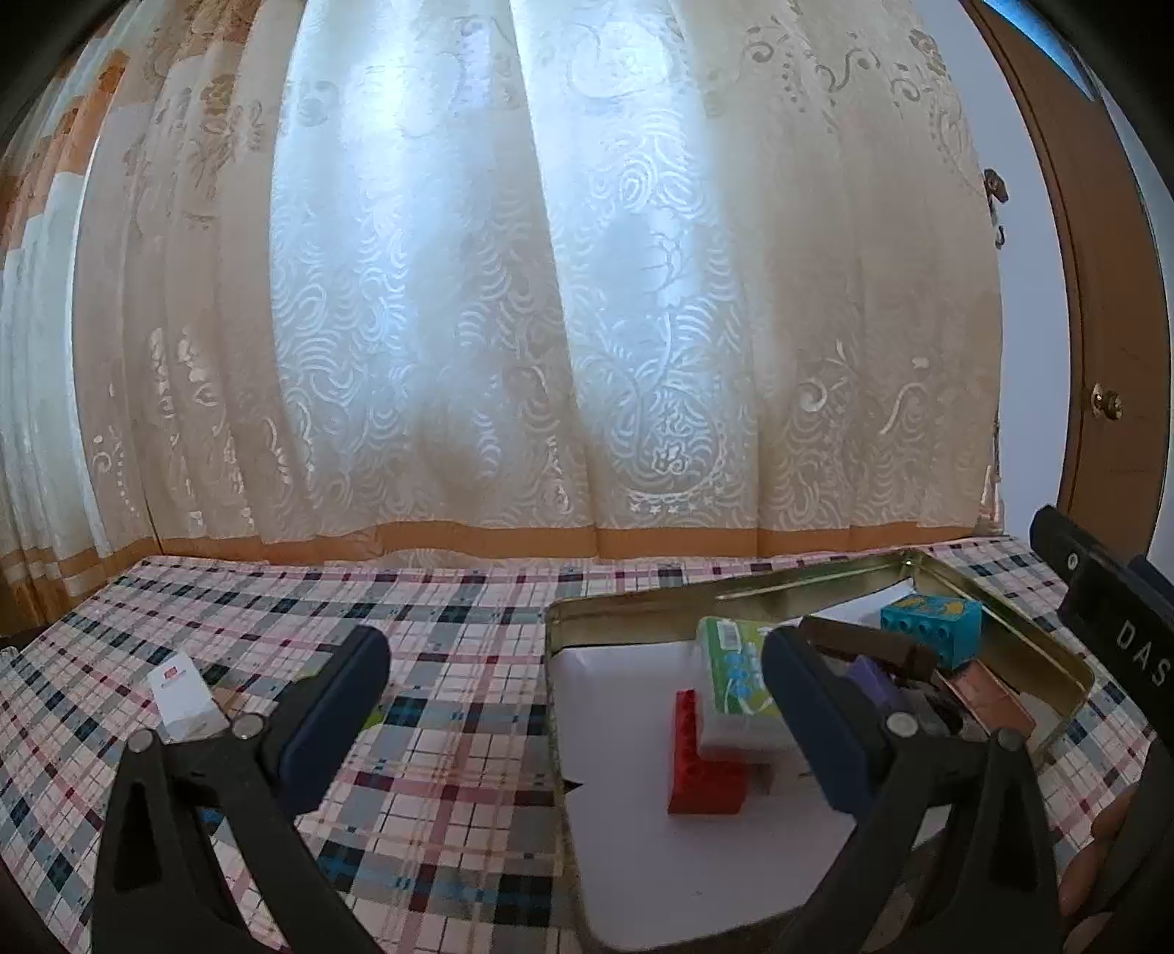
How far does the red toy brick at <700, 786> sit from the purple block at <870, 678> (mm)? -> Approx. 98 millimeters.
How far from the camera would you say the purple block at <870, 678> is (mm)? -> Approx. 169 millimeters.
